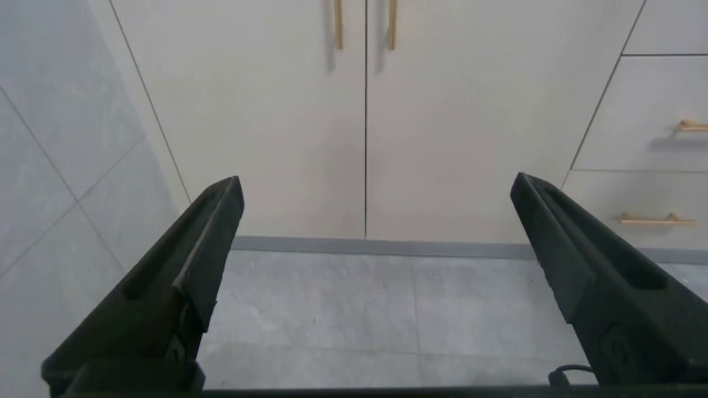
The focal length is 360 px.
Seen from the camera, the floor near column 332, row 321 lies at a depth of 0.88 m.
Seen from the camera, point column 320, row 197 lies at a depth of 0.83 m.
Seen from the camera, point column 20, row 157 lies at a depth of 0.45 m.
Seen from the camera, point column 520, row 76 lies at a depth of 0.62 m.
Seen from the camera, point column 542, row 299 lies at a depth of 0.91 m.
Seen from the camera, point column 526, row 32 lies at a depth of 0.57 m.
